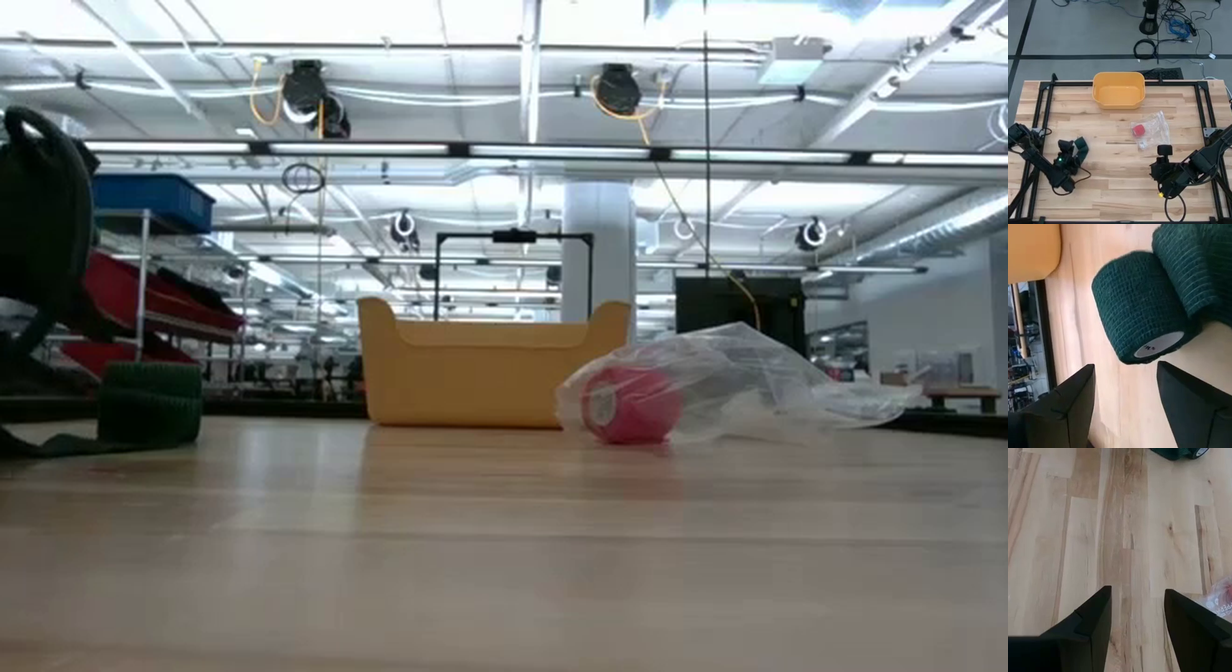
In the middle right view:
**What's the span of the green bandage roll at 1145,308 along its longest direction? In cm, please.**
close to 5.9cm

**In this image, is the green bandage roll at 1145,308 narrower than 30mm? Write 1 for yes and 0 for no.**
0

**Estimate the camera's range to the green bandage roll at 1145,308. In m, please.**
I'd estimate 0.099m.

